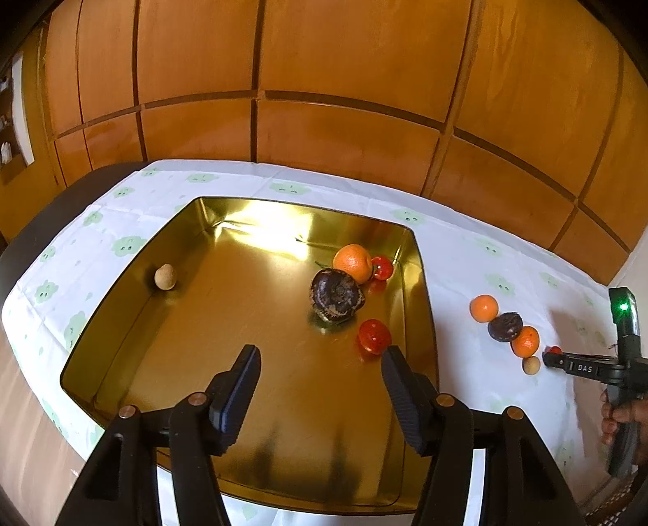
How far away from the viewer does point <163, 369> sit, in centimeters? 17.5
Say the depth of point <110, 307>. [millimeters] 166
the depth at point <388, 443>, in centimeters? 15.8
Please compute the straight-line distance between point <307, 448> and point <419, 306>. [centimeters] 15.3
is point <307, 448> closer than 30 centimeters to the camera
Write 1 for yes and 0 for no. 1
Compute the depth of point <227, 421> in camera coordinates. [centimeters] 6.4
